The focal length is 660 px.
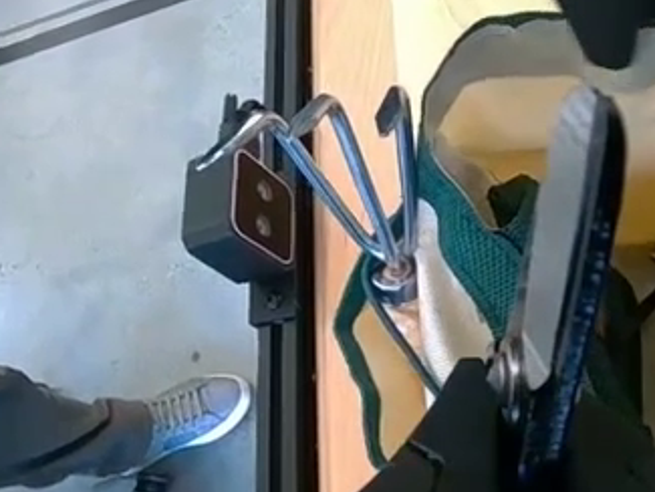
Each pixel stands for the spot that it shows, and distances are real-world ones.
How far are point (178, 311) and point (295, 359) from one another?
118.3cm

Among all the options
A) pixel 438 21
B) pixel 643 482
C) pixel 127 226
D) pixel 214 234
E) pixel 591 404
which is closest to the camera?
pixel 643 482

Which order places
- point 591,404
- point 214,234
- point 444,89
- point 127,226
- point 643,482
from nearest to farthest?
point 643,482
point 591,404
point 444,89
point 214,234
point 127,226

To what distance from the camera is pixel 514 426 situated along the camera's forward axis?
0.078 m

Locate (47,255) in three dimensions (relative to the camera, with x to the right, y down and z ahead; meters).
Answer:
(-0.646, 0.025, 1.688)

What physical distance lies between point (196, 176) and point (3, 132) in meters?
1.889

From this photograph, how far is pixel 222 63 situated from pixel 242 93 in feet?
0.425

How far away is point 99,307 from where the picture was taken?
1542 mm

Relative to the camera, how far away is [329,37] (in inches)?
14.82

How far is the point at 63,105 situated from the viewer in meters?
1.907

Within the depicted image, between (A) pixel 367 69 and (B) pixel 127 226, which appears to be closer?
(A) pixel 367 69

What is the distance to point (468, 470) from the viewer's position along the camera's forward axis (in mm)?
66

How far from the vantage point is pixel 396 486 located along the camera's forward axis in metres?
0.064

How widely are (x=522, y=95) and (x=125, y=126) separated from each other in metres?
1.712

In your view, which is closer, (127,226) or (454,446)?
(454,446)

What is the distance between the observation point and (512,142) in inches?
6.21

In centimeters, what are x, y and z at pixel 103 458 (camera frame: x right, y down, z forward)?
(-36.6, 35.7, 116.0)

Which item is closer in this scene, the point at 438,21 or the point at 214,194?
the point at 214,194

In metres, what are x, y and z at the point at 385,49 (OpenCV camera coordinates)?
(0.032, -0.104, 0.353)

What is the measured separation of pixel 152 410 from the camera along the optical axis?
4.313ft

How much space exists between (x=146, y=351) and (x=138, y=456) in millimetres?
256

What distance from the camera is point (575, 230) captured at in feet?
0.237
